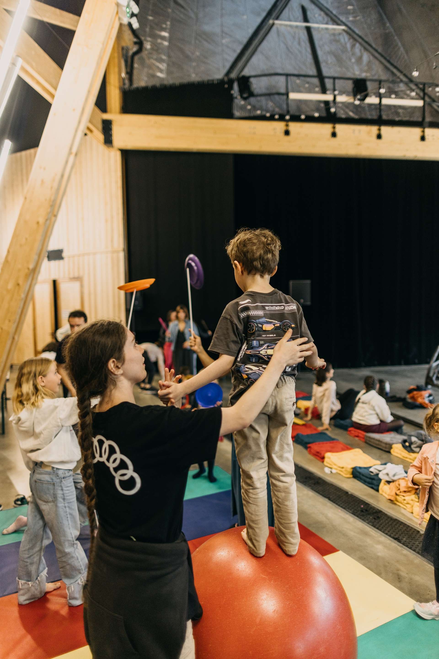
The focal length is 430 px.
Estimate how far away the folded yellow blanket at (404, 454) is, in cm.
553.1
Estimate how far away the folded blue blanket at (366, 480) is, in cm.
486.3
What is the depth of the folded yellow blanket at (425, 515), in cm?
420.3
